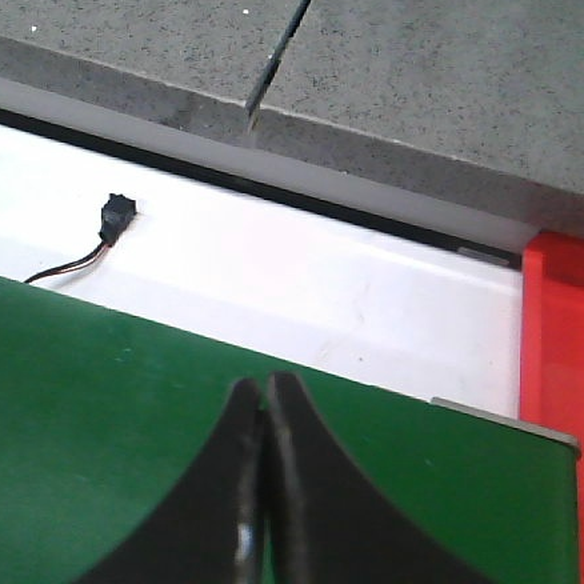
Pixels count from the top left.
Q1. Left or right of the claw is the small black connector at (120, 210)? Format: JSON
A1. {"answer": "left"}

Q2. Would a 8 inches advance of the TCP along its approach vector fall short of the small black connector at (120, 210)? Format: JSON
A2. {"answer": true}

